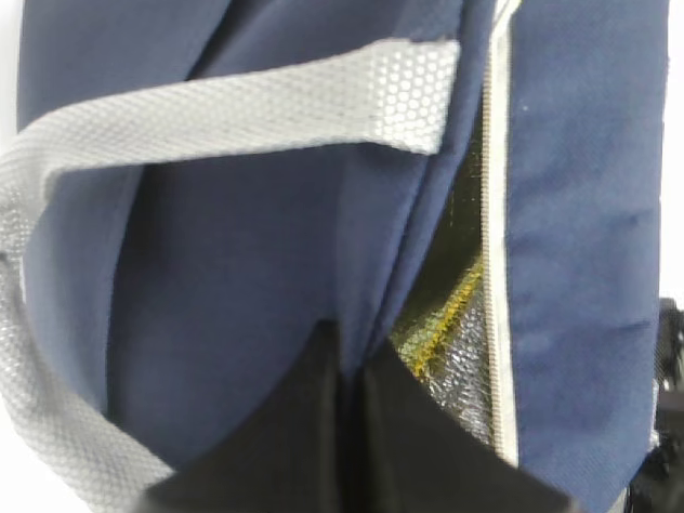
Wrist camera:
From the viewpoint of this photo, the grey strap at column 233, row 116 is 11.2 cm away.
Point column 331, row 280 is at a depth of 12.5 cm.
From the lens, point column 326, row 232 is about 12.7 cm away.
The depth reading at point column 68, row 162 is 13.4 cm.
